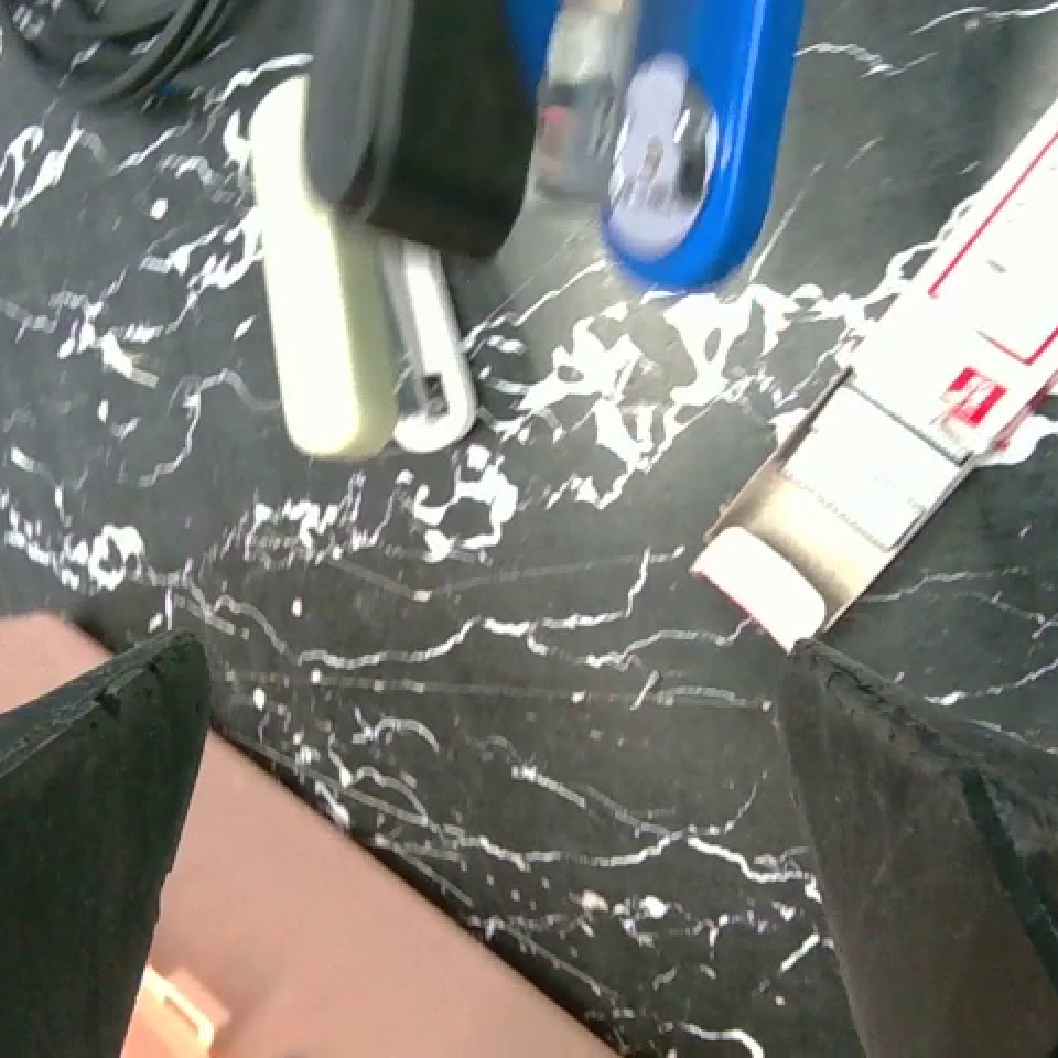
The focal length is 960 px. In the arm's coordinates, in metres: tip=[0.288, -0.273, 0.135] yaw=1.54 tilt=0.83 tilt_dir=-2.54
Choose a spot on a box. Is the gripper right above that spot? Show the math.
Box: at (1052, 232)
Where the gripper would land: (746, 515)
Gap right in the picture ≈ 0.063 m
Gap up in the picture ≈ 0.067 m
Picture right, in the arm's axes = (cos(yaw), sin(yaw)) = (cos(1.54), sin(1.54)) = (0.031, 1.000)
Picture up, in the arm's axes = (-sin(yaw), cos(yaw)) = (-1.000, 0.031)
Move = gap right × picture right + gap up × picture up = 0.063 × (0.031, 1.000) + 0.067 × (-1.000, 0.031) = (-0.065, 0.065) m
Target = tip + move = (0.288, -0.273) + (-0.065, 0.065) = (0.223, -0.208) m
Length of the move = √((-0.065)² + 0.065²) = 0.092 m
Lined up (within 0.02 m)? 0.092 ≥ 0.02, so no
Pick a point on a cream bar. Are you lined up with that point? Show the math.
Cream bar: at (325, 309)
Where the gripper would land: (746, 515)
Gap right in the picture ≈ -0.102 m
Gap up in the picture ≈ 0.052 m
Picture right, in the arm's axes = (cos(yaw), sin(yaw)) = (cos(1.54), sin(1.54)) = (0.031, 1.000)
Picture up, in the arm's axes = (-sin(yaw), cos(yaw)) = (-1.000, 0.031)
Move = gap right × picture right + gap up × picture up = -0.102 × (0.031, 1.000) + 0.052 × (-1.000, 0.031) = (-0.055, -0.100) m
Target = tip + move = (0.288, -0.273) + (-0.055, -0.100) = (0.233, -0.373) m
Length of the move = √((-0.055)² + (-0.100)²) = 0.114 m
Lined up (within 0.02 m)? 0.114 ≥ 0.02, so no
